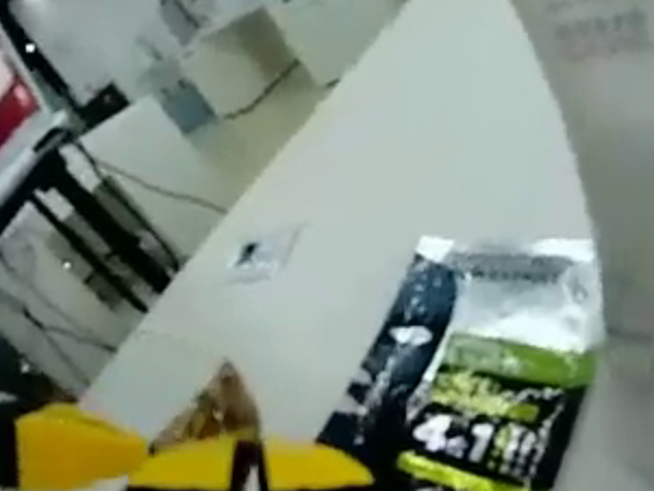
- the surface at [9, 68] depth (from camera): 0.363 metres
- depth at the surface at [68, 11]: 3.248 metres
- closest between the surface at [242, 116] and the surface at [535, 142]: the surface at [535, 142]
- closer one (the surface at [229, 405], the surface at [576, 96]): the surface at [576, 96]
